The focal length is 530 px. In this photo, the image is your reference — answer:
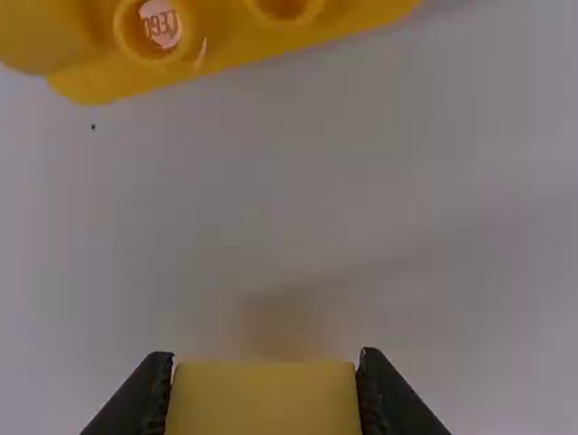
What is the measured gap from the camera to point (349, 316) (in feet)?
0.352

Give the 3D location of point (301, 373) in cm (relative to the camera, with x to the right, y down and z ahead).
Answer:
(0.2, 2.7, 9.3)

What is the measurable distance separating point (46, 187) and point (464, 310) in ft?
0.273

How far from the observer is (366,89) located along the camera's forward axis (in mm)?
85

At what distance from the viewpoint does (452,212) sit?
0.096 meters

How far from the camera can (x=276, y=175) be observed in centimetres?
9.2

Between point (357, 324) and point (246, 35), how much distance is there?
0.066 metres

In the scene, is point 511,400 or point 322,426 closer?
point 322,426

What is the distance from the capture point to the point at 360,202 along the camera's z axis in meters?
0.095

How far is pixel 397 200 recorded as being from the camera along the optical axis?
9.5cm

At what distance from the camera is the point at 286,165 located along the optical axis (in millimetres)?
91

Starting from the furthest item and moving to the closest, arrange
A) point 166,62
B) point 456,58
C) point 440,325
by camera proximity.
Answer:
point 440,325 > point 456,58 > point 166,62

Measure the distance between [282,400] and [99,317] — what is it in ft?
0.141

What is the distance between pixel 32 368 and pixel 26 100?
0.203 feet

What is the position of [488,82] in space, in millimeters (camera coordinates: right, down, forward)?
(32, -22, 84)

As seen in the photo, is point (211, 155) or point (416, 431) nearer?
point (416, 431)

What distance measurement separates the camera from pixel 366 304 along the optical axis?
0.106 metres

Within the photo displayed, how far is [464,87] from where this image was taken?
0.085 metres

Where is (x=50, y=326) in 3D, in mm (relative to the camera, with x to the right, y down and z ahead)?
(-50, 23, 109)

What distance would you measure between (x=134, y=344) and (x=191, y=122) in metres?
0.051

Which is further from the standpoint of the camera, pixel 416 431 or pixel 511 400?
pixel 511 400

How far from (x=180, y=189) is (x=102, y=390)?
54mm

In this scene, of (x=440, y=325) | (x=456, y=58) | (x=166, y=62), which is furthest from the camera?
(x=440, y=325)
